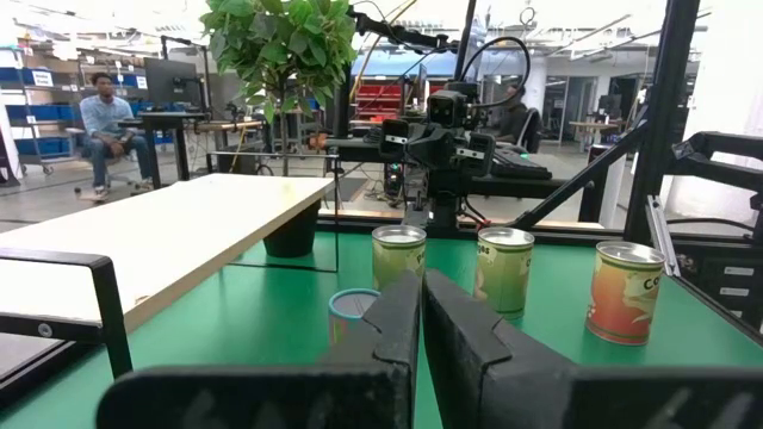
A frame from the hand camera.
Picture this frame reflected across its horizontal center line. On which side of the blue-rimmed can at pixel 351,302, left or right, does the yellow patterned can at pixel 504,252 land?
right

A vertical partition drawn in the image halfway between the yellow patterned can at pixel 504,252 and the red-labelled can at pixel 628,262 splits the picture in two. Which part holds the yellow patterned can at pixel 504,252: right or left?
left

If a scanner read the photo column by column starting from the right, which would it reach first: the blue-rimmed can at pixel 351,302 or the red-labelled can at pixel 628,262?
the red-labelled can

